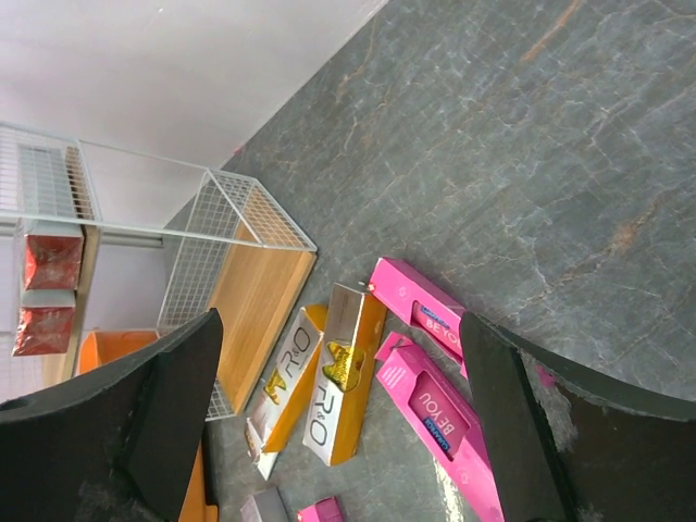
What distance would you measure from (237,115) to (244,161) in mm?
80

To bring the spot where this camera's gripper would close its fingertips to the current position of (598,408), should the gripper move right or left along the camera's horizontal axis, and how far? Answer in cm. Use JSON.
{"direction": "right", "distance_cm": 4.4}

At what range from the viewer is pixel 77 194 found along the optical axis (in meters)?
0.41

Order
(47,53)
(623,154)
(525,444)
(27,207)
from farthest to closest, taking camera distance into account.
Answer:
(47,53) → (27,207) → (623,154) → (525,444)

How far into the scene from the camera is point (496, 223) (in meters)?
0.36

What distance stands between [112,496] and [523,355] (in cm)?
9.2

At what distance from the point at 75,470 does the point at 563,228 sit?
33.1cm

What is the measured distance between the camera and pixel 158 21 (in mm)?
458

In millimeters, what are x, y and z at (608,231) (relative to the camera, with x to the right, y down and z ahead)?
(184, -22, 296)

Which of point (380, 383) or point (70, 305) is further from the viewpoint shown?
point (380, 383)

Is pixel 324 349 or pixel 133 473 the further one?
pixel 324 349

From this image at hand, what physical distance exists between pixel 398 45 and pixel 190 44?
0.24 m

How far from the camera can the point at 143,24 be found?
45.9 cm

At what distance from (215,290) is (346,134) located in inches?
14.10

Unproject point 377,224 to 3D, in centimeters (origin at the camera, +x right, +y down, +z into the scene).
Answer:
(3.4, -4.0, 45.9)

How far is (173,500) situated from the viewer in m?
0.11

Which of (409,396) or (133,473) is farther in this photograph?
(409,396)

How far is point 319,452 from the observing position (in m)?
0.45

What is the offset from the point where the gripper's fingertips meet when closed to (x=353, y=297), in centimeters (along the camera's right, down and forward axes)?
(1.0, 1.4, 27.3)

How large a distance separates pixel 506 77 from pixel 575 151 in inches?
3.70

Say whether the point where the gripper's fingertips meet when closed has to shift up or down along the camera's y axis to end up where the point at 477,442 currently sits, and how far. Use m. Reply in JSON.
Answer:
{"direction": "down", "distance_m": 0.121}

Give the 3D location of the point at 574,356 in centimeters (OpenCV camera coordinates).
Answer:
(16.7, 6.9, 30.7)

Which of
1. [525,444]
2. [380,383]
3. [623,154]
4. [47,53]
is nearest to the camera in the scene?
[525,444]

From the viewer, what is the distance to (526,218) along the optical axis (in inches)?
13.38

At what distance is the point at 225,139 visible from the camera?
67.9 cm

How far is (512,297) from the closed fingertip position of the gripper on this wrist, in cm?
23.9

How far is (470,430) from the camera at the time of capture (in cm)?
34.0
